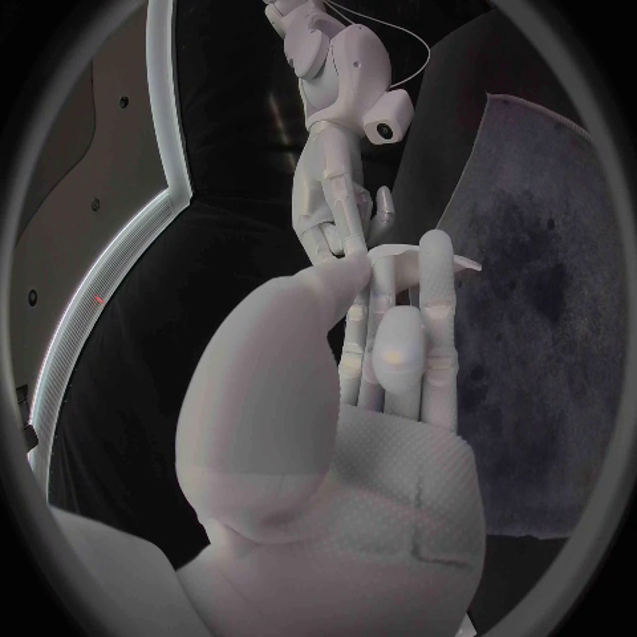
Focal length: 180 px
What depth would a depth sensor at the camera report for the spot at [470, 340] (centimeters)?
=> about 14.7cm
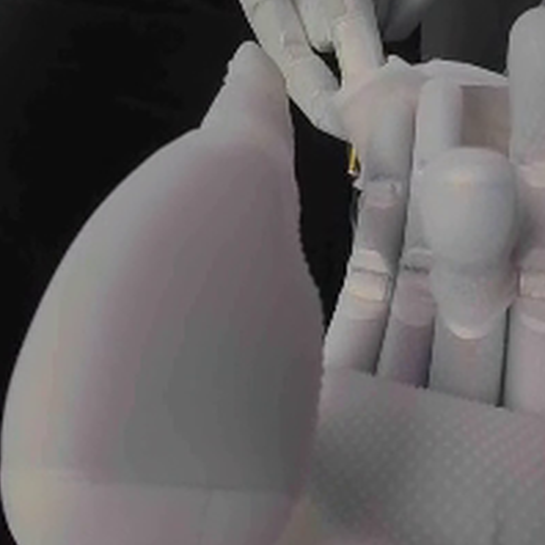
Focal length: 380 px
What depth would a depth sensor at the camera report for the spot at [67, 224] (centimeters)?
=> about 82.5cm
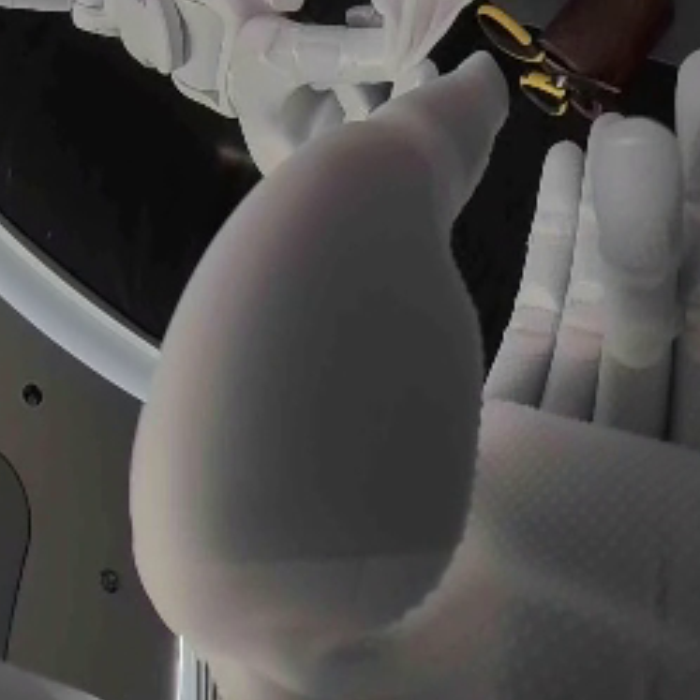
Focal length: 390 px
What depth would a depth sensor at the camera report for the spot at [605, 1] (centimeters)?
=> about 19.5cm
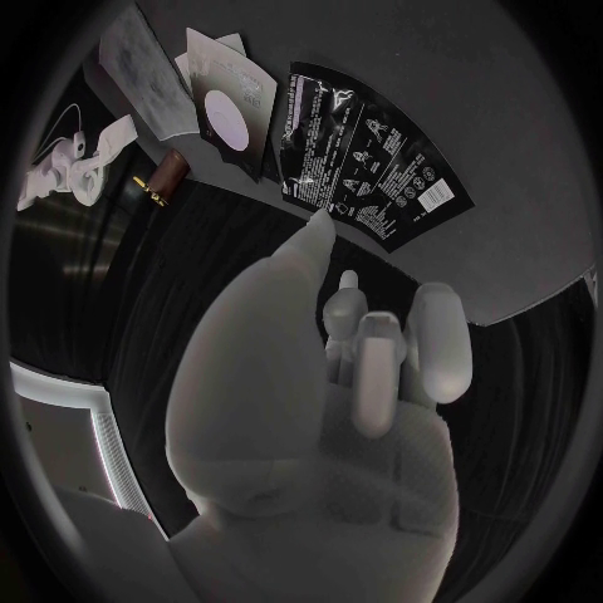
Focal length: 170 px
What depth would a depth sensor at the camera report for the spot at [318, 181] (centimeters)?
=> about 16.7cm
